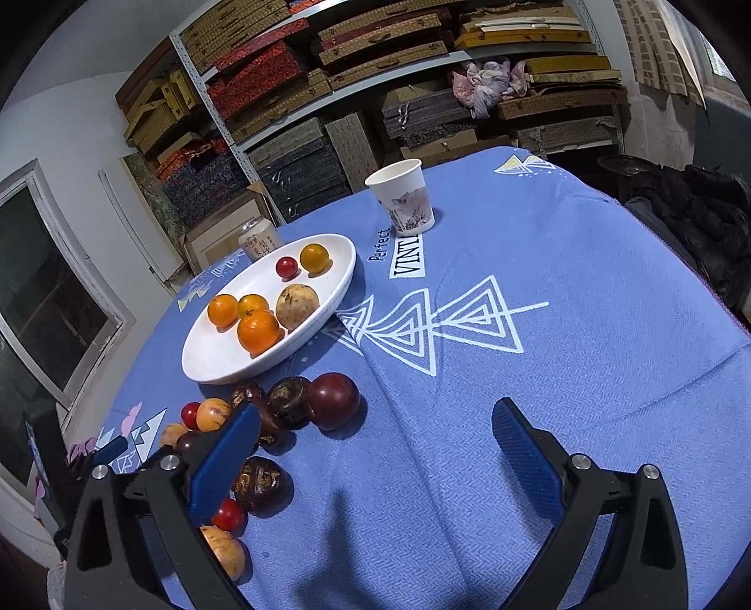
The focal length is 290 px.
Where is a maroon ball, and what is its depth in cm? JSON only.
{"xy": [332, 397], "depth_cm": 17.9}
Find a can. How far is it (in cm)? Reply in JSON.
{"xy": [259, 238], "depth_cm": 41.5}
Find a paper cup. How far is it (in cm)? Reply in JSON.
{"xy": [397, 185], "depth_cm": 30.4}
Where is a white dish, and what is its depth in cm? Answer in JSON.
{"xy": [215, 356], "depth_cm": 32.2}
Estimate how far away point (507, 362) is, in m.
0.175
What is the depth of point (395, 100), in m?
1.010
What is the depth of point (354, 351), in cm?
24.9
